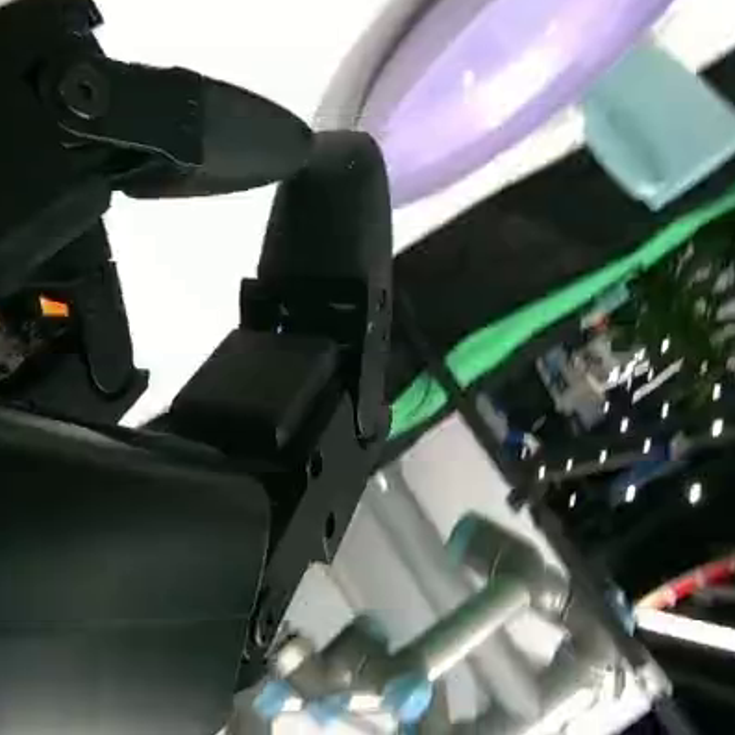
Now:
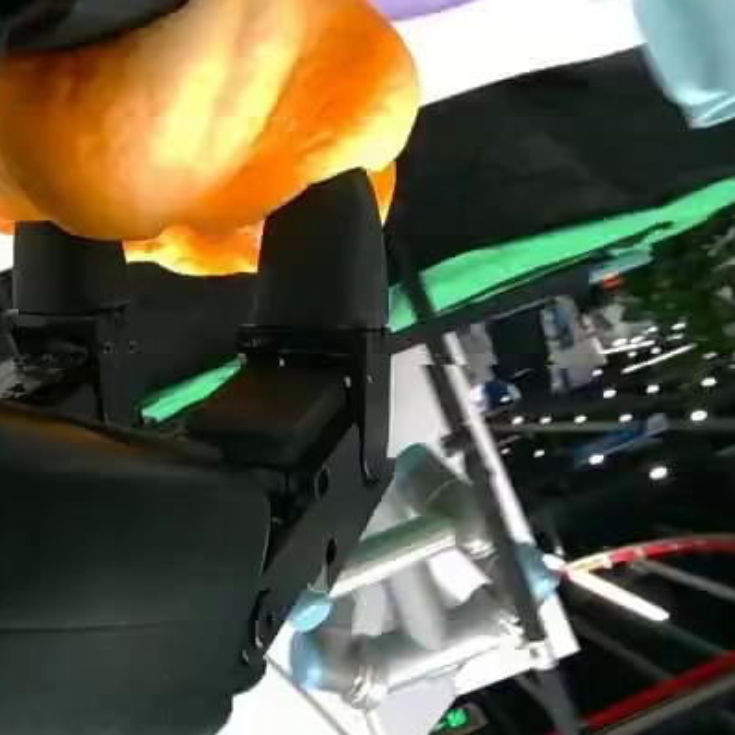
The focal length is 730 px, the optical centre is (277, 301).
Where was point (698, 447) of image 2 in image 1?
[726, 458]
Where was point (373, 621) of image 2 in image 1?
[467, 702]
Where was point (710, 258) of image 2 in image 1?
[677, 278]
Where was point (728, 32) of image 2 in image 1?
[659, 141]
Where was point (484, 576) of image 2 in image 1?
[562, 631]
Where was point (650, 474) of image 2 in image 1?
[687, 497]
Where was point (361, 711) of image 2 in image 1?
out of view
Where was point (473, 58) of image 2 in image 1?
[469, 189]
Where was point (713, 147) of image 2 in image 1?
hidden
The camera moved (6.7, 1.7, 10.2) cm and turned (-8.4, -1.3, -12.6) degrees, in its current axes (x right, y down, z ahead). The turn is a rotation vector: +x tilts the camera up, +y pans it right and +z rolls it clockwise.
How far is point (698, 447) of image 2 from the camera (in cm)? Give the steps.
Same point in image 1: (726, 458)
Lens distortion: small
Corrected for the turn = (726, 458) rotated by (8.4, 1.3, 12.6) degrees = (702, 445)
Disparity in x = 702 − 698 = 4 px, too small to triangulate
Depth ≈ 436.0 cm
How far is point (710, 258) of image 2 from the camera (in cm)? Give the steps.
Same point in image 1: (677, 278)
Lens distortion: small
Corrected for the turn = (677, 278) rotated by (8.4, 1.3, 12.6) degrees = (709, 262)
Disparity in y = 262 − 258 = 4 px, too small to triangulate
Depth ≈ 364.8 cm
